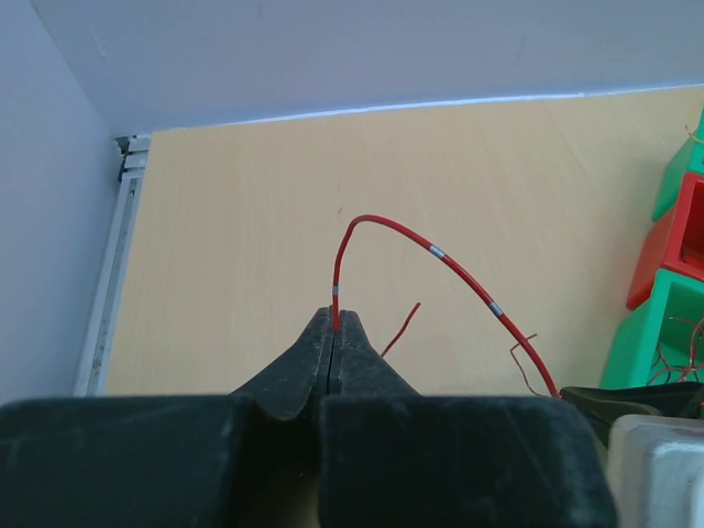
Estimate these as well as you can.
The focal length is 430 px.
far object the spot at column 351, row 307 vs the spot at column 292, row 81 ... The spot at column 292, row 81.
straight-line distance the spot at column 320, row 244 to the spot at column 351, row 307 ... 3 inches.
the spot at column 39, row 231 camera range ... 15 inches.
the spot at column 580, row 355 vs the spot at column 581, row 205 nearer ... The spot at column 580, row 355.
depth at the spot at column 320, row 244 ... 17 inches.
